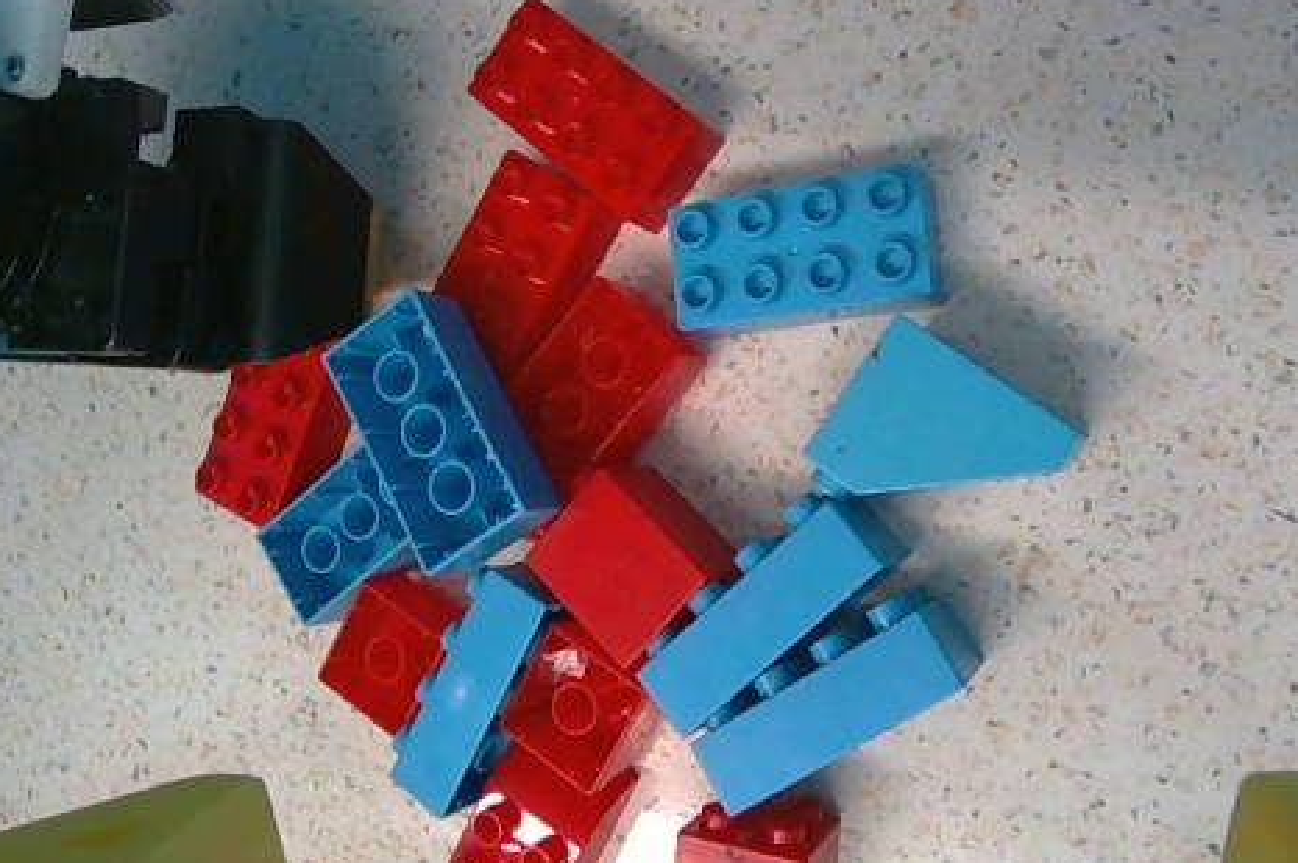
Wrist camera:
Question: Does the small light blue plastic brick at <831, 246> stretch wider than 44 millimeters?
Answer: No.

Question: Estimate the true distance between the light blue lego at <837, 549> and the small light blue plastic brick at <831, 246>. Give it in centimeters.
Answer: 7.2 centimeters.

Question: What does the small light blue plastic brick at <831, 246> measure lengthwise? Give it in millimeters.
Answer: 64 millimeters.

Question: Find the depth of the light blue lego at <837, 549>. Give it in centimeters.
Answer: 24.3 centimeters.

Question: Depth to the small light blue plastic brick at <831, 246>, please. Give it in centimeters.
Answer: 25.9 centimeters.

